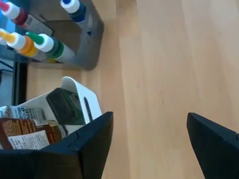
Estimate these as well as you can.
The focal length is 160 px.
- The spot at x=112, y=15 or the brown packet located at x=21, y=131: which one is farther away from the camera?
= spot at x=112, y=15
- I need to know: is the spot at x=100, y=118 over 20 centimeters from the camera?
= no
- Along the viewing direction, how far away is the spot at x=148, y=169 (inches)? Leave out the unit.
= 11.1
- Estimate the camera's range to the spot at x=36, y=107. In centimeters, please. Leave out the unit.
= 35.0
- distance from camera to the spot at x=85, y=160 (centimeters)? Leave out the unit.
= 6.5
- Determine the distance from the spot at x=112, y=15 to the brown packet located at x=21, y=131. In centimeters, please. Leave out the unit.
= 29.0
